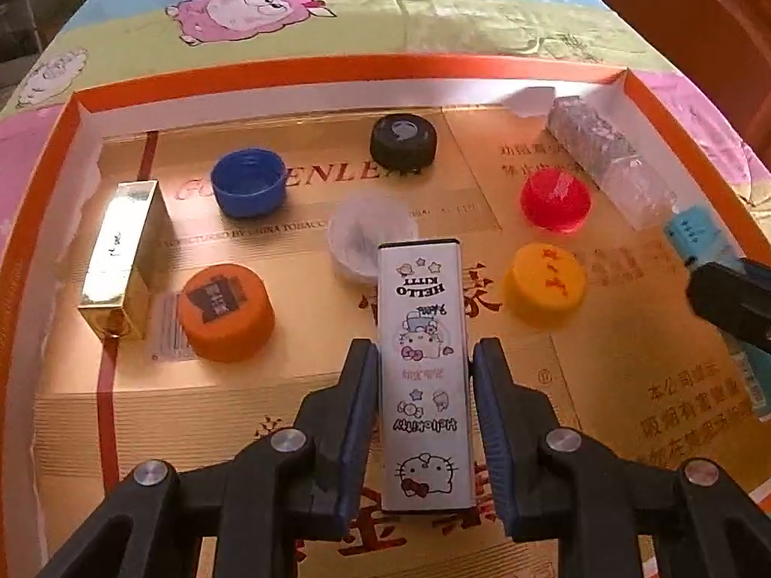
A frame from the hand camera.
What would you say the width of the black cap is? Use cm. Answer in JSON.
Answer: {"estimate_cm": 2.9}
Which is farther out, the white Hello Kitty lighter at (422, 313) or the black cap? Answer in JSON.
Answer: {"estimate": "black cap"}
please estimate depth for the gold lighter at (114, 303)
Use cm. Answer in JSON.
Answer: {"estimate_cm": 11.5}
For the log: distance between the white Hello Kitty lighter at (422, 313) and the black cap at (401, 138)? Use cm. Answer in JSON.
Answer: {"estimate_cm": 9.4}
